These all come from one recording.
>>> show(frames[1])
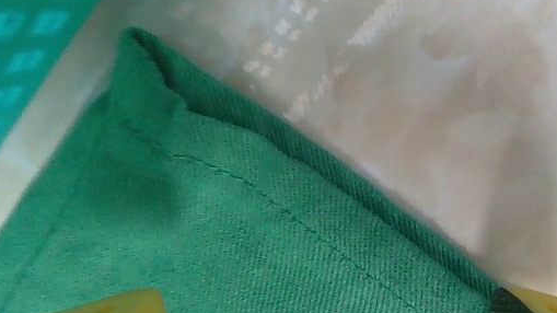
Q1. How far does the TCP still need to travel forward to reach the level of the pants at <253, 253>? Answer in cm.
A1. About 2.0 centimeters.

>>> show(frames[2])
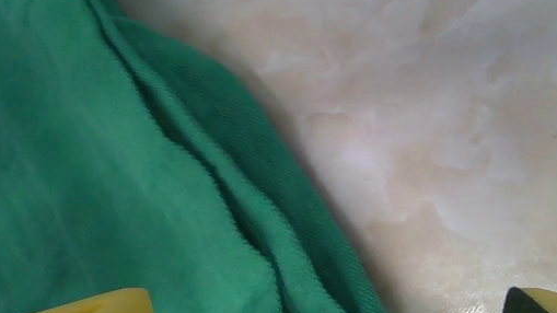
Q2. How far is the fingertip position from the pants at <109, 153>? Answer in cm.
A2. About 15.9 centimeters.

